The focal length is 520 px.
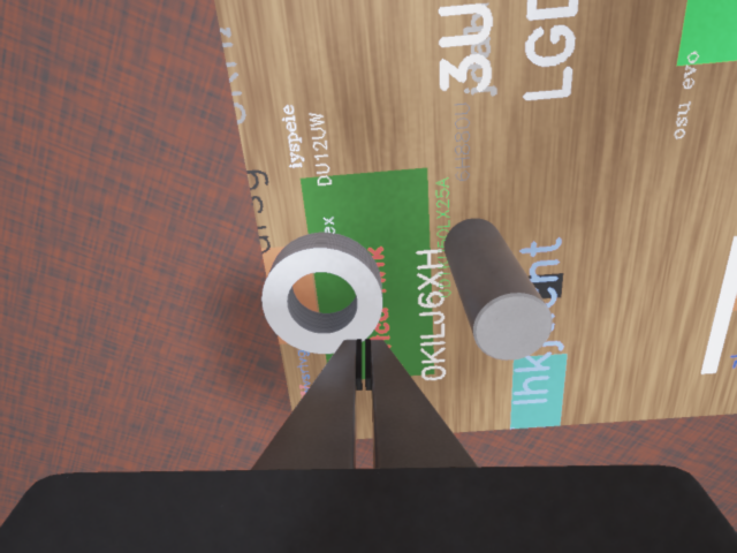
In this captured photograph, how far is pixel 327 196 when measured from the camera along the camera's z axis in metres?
0.230

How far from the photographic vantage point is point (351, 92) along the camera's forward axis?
21.1 centimetres

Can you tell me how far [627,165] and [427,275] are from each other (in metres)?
0.100

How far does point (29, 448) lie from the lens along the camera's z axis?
0.967ft

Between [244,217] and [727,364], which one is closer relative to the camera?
[244,217]

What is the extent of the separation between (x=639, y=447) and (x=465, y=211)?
0.595 feet

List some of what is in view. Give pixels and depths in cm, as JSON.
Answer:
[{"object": "cylinder", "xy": [495, 292], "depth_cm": 17.2}]

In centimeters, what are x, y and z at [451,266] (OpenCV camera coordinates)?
(3.5, -0.4, 21.8)

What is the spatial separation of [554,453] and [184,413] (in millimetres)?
211

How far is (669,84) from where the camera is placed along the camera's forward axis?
210 mm

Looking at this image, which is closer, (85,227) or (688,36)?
(688,36)

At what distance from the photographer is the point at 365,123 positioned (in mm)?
217

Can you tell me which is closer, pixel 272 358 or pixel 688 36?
pixel 688 36

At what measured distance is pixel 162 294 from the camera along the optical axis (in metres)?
0.252

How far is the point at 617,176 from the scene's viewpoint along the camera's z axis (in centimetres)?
22.7

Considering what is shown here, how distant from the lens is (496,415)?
285 mm

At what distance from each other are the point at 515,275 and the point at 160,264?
6.43 inches

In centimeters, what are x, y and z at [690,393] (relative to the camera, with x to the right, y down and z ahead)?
(17.5, 6.3, 27.9)
